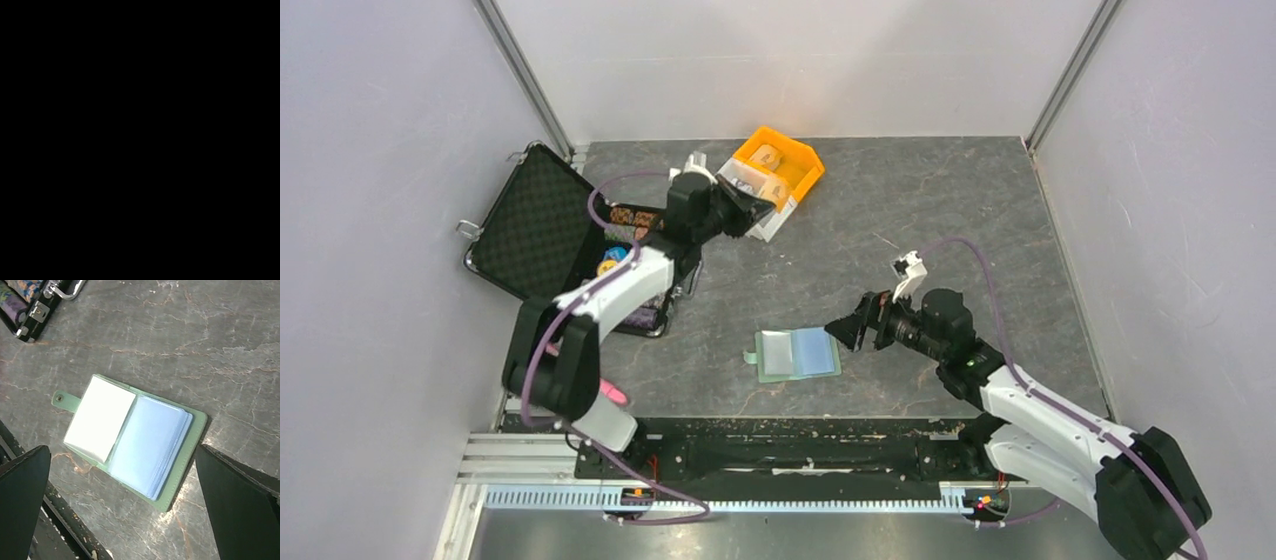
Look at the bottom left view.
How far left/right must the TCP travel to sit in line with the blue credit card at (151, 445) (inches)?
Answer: Right by 1.1 inches.
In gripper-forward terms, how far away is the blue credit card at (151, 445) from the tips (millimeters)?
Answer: 63 millimeters.
